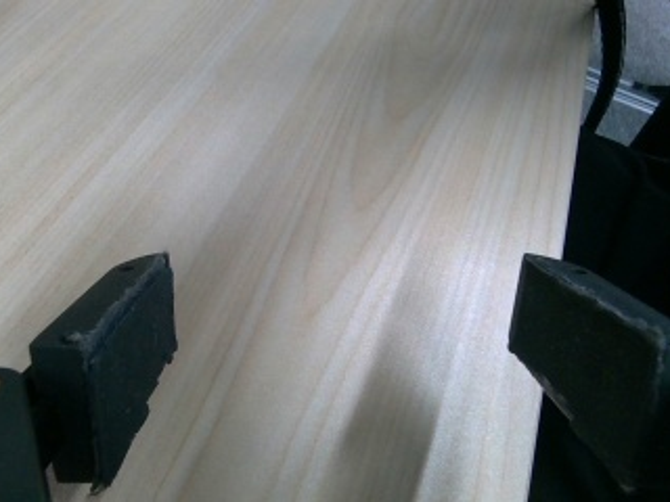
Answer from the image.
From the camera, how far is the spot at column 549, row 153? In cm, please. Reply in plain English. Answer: The spot at column 549, row 153 is at a depth of 17.9 centimetres.
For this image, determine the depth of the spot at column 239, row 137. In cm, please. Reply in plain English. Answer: The spot at column 239, row 137 is at a depth of 15.6 centimetres.
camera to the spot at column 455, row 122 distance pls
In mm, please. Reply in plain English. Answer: The spot at column 455, row 122 appears at a camera distance of 178 millimetres.
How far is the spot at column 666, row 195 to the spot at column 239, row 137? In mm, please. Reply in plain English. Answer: The segment joining the spot at column 666, row 195 and the spot at column 239, row 137 has a length of 241 millimetres.
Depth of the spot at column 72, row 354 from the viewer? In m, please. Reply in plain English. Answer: The z-distance from the camera to the spot at column 72, row 354 is 0.061 metres.
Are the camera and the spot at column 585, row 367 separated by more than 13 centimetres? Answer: no
